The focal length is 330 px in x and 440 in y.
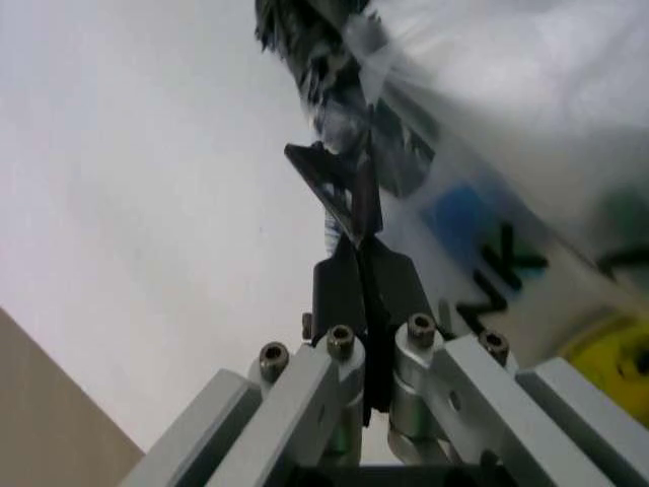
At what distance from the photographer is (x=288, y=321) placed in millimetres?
306

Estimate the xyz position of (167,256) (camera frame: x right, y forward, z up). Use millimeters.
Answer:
(-159, 342, -8)

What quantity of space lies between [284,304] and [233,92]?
0.467 ft

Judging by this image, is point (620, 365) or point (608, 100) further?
point (620, 365)

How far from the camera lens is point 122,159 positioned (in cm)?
30.4

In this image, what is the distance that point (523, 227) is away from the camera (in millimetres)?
176

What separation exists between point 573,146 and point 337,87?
3.74 inches

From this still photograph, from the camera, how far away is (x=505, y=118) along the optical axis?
0.134 m

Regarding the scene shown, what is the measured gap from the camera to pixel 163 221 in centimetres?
31.8

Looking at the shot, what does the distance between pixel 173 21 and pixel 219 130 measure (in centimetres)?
5.9

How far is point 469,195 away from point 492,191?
0.011 m

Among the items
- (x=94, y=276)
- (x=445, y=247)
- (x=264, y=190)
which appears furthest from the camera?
(x=94, y=276)

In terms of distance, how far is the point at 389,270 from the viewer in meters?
0.115

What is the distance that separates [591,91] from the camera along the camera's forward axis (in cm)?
11.4

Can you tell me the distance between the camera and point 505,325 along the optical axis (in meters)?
0.199

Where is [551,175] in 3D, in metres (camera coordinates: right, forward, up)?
(0.092, 0.130, 0.021)

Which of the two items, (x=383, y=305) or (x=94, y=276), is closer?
(x=383, y=305)

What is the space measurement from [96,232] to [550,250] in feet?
1.428

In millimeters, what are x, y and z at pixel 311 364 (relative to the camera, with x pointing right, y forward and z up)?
(-2, 76, -21)

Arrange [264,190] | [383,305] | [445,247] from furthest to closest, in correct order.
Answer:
[264,190]
[445,247]
[383,305]

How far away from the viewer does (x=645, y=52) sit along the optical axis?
0.346 feet

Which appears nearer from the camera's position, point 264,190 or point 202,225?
point 264,190

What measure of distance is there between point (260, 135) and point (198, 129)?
0.056m
